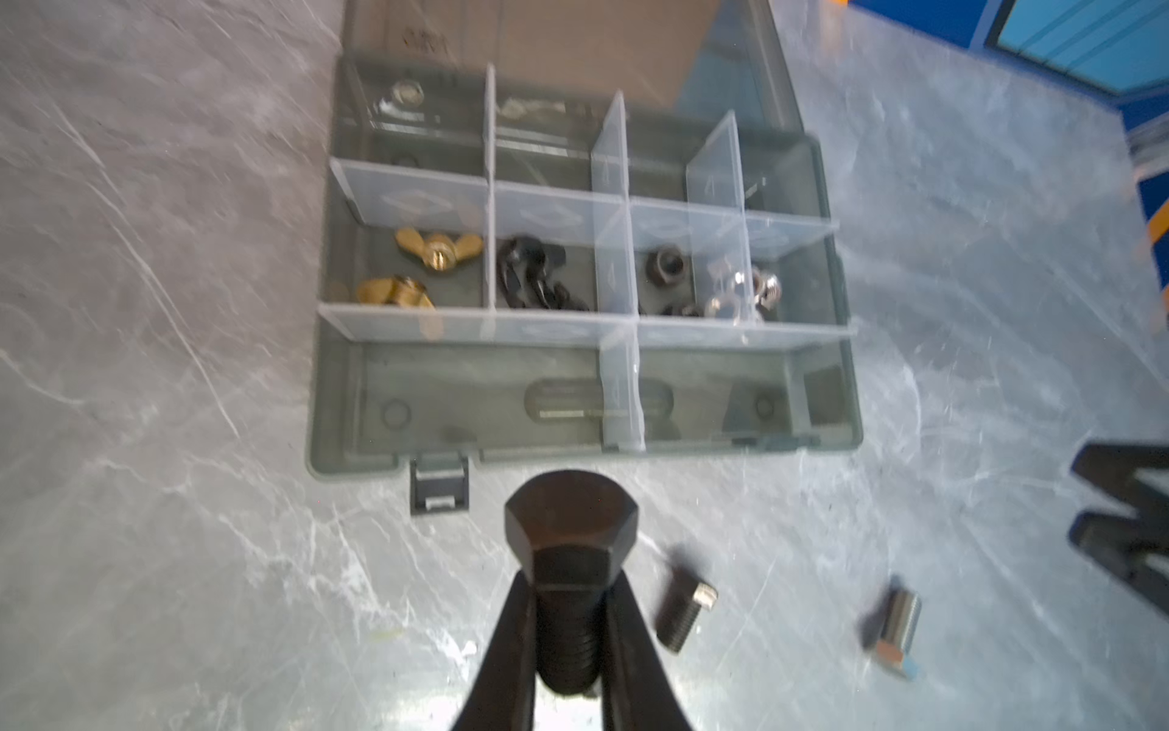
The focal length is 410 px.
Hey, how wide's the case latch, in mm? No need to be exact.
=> 26
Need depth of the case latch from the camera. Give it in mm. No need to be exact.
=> 194
